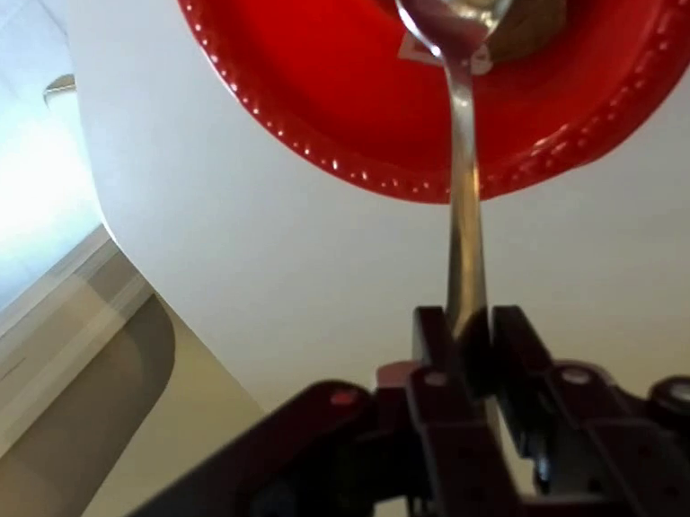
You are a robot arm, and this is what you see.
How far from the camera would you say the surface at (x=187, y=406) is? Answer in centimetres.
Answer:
about 80.0 centimetres
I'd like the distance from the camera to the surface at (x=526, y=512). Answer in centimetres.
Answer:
about 8.7 centimetres
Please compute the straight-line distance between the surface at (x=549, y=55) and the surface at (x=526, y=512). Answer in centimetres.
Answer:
about 14.2 centimetres
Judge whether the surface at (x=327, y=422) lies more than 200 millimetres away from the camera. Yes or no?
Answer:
no
